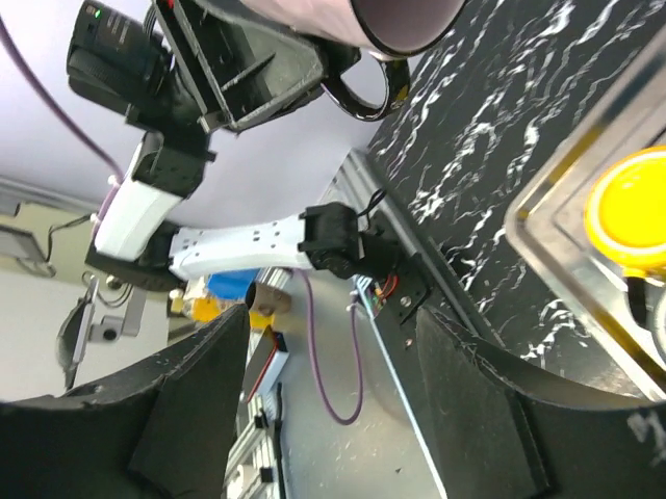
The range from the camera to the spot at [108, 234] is 479 mm.
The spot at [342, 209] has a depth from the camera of 534 mm.
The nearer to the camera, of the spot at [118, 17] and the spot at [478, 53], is the spot at [118, 17].
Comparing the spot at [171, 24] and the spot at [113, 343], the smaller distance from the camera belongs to the spot at [171, 24].
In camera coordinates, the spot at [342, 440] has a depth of 602 mm.
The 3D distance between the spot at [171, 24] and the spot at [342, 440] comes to 560 mm.
